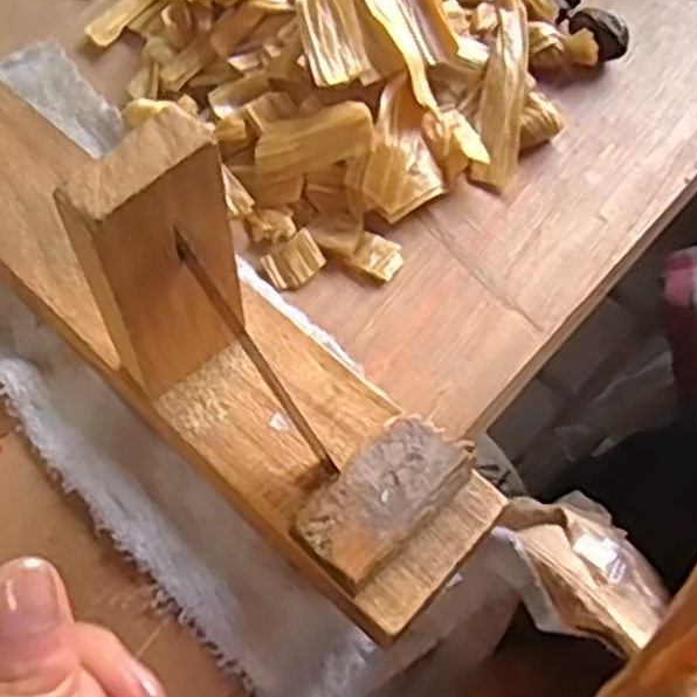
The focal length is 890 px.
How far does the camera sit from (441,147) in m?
0.384

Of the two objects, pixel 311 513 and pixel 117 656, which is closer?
pixel 117 656

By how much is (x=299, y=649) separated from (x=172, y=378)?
0.310ft

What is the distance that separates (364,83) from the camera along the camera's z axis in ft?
1.200

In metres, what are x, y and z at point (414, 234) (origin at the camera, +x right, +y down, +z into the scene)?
(0.027, -0.048, 0.372)

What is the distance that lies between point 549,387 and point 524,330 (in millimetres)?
540

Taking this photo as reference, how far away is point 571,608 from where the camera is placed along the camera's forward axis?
0.375m

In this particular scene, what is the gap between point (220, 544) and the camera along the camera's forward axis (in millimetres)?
299

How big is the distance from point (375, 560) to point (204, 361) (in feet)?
0.293

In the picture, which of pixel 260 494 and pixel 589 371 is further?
pixel 589 371

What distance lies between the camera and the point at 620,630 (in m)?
0.362

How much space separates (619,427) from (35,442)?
466 millimetres

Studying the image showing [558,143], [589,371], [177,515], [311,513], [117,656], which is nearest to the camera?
[117,656]

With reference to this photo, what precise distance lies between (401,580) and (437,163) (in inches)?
7.27

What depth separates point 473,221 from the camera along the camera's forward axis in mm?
378

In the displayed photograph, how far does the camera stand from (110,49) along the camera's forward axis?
1.372 ft

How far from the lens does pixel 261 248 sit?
0.360 meters

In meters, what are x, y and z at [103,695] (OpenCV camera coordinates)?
(-0.060, 0.084, 0.222)

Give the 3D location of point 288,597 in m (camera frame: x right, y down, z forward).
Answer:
(-0.020, 0.079, 0.292)

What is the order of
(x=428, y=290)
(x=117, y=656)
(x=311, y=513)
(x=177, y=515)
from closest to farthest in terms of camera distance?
(x=117, y=656) → (x=311, y=513) → (x=177, y=515) → (x=428, y=290)

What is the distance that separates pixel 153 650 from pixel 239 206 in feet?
0.563

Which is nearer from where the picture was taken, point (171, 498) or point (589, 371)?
point (171, 498)

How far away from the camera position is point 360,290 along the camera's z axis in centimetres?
35.6
